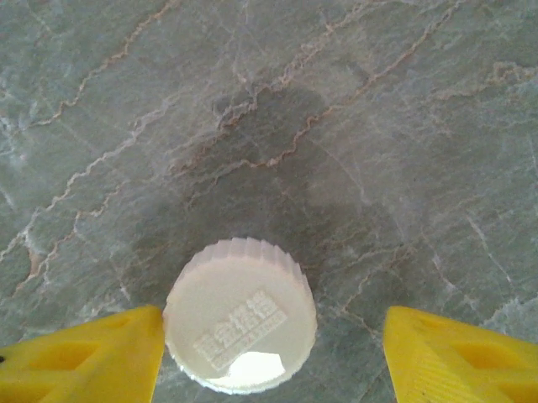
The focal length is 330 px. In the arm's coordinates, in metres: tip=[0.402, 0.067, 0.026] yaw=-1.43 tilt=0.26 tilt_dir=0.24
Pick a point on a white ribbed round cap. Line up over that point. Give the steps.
White ribbed round cap: at (241, 326)
Spot straight below the gripper: (273, 322)
Offset right in the image ≈ -0.008 m
Offset up in the image ≈ 0.003 m
Image right, in the arm's axes = (cos(yaw), sin(yaw)) = (cos(-1.43), sin(-1.43)) = (0.140, -0.990)
Image up, in the arm's axes = (-sin(yaw), cos(yaw)) = (0.990, 0.140)
Move = offset right · image right + offset up · image up = -0.008 · (0.140, -0.990) + 0.003 · (0.990, 0.140) = (0.002, 0.008) m
Goal = tip + move = (0.402, 0.067) + (0.002, 0.008) = (0.404, 0.075) m
Length of the move = √(0.002² + 0.008²) = 0.008 m
Lined up already (within 0.02 m)? 0.008 < 0.02, so yes
